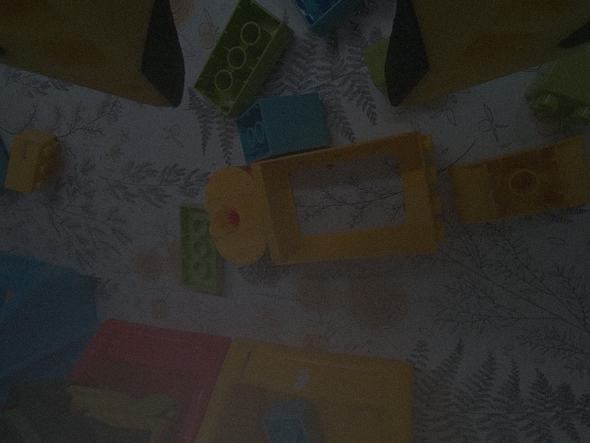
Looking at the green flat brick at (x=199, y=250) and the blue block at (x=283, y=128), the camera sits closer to the blue block.
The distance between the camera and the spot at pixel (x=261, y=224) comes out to 8.7 in.
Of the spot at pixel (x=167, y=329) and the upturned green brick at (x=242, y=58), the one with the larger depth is the spot at pixel (x=167, y=329).
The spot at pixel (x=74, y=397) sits 8.3 in from the camera.
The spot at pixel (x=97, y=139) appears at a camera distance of 11.7 in.
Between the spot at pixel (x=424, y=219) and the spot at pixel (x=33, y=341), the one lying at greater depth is the spot at pixel (x=33, y=341).
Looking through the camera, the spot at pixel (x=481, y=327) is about 8.5 in away.
